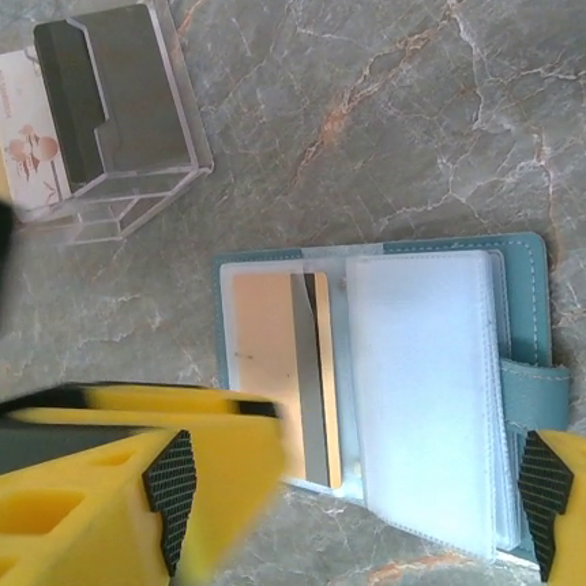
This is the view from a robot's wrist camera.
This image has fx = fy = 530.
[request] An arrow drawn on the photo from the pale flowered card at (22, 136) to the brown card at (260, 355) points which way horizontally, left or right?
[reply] Right.
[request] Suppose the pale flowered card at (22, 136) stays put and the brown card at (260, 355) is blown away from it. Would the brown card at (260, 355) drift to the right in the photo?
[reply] Yes.
